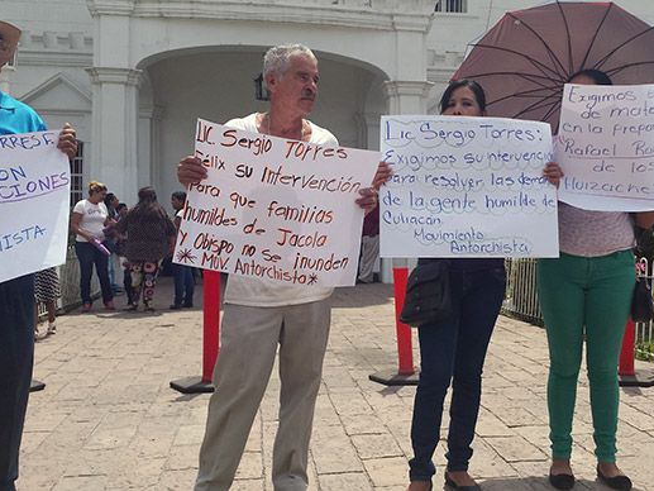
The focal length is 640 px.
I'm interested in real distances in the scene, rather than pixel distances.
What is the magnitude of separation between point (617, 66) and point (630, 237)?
959 millimetres

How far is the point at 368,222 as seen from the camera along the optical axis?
3.05 meters

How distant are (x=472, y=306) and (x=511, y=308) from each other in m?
7.20

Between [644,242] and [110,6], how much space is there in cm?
989

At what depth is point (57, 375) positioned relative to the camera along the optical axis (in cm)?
587

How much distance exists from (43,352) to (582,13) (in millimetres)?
6079

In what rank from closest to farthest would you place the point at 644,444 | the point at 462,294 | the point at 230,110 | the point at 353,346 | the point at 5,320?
the point at 5,320
the point at 462,294
the point at 644,444
the point at 353,346
the point at 230,110

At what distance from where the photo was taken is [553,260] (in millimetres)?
3266

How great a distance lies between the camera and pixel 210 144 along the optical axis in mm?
2695

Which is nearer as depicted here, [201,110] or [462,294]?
[462,294]

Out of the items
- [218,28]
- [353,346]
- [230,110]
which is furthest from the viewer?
[230,110]

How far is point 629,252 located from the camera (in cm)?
321

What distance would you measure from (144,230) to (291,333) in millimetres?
7135

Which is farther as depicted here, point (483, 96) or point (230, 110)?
point (230, 110)

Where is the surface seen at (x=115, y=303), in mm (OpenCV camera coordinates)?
(-3705, 1010, 11283)

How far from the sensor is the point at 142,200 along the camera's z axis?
9.52 meters

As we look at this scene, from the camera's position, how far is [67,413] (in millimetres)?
4673

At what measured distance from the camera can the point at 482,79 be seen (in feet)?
11.6

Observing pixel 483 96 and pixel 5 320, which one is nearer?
pixel 5 320

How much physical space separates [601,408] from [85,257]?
8154 mm

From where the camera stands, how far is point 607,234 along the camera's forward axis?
10.4 feet

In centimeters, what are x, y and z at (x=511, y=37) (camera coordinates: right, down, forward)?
(101, -114, 348)

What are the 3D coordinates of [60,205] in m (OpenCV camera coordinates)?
(-1.15, -0.17, 2.77)
